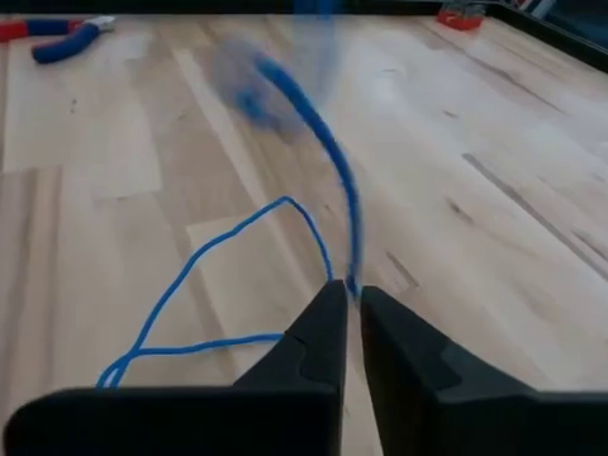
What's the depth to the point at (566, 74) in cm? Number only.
50.0
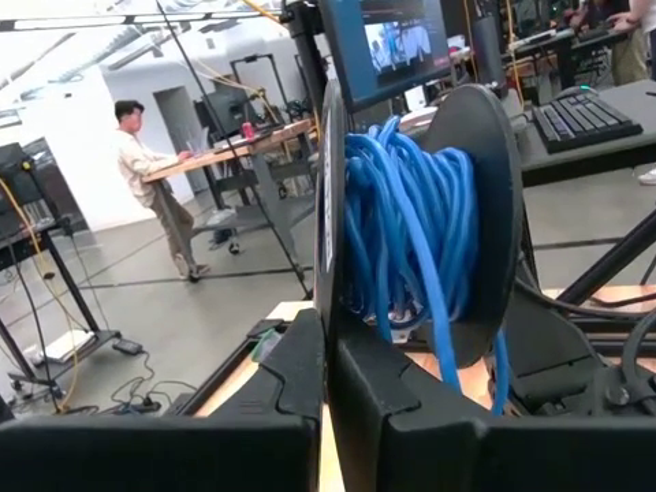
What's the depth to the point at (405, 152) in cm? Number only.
11.7
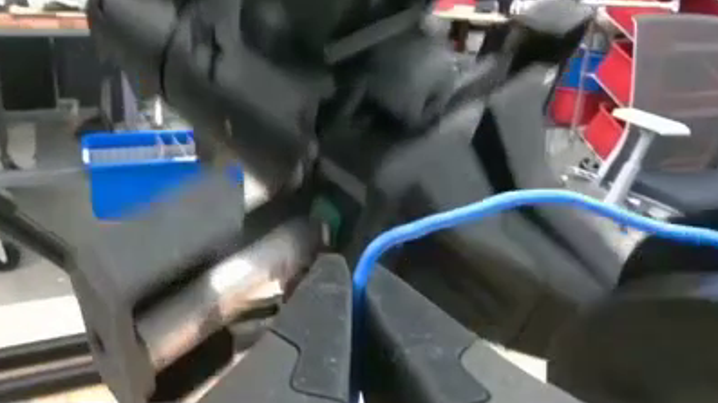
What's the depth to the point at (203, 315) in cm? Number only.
11.9
